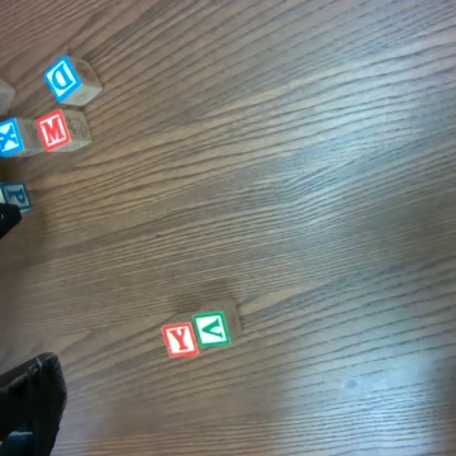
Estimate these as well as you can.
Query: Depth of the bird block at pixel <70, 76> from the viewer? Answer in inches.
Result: 13.7 inches
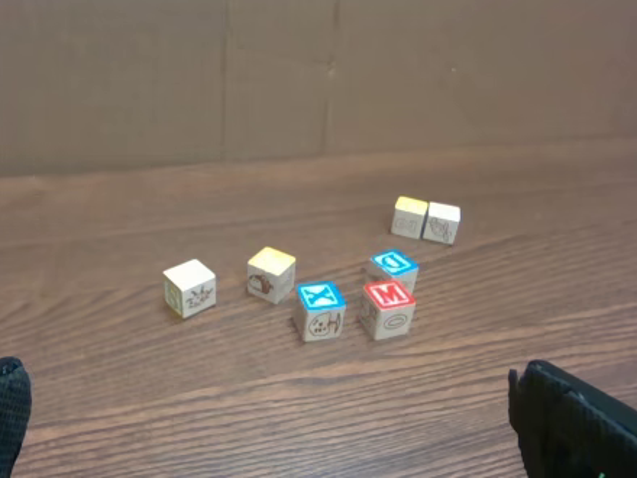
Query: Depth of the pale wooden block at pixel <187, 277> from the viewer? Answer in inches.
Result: 14.2 inches
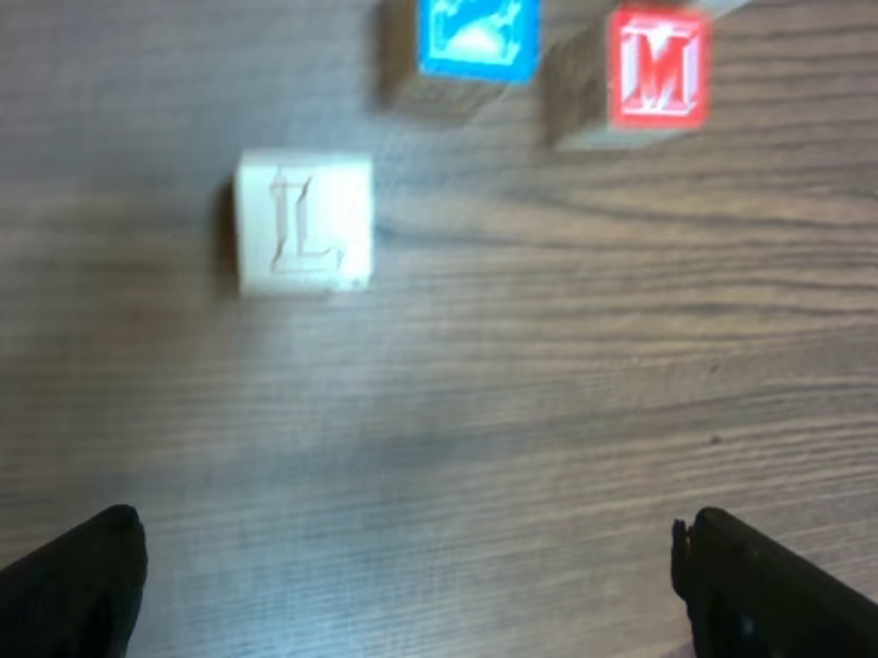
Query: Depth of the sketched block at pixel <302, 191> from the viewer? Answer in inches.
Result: 5.3 inches
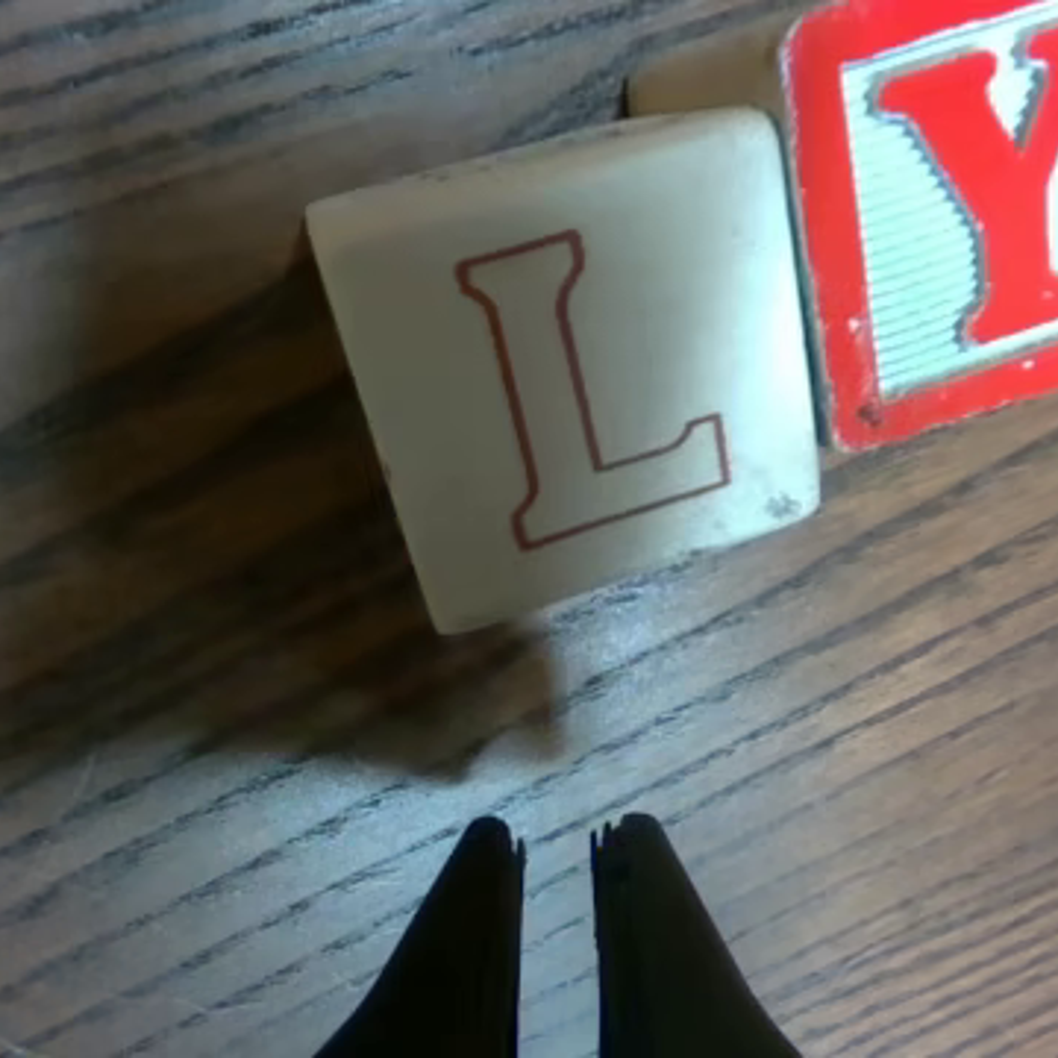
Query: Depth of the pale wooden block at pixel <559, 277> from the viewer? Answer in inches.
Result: 2.4 inches
